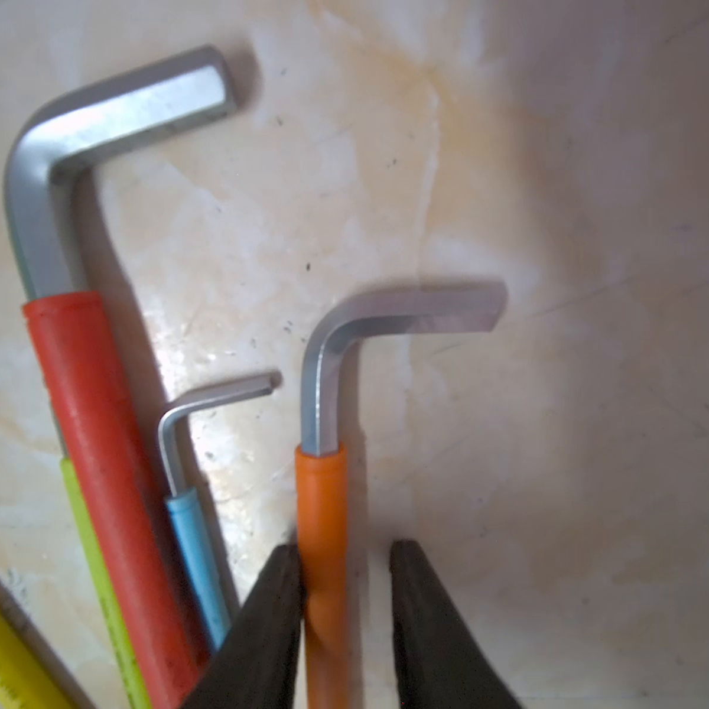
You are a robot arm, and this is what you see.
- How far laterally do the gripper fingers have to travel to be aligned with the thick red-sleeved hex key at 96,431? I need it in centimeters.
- I'd say 5.2 centimeters to the left.
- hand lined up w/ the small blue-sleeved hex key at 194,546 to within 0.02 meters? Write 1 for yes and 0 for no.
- 0
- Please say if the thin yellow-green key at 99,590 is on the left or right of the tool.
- Left, as far as I can tell.
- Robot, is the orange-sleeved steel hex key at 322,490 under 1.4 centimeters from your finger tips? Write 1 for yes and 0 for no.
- 0
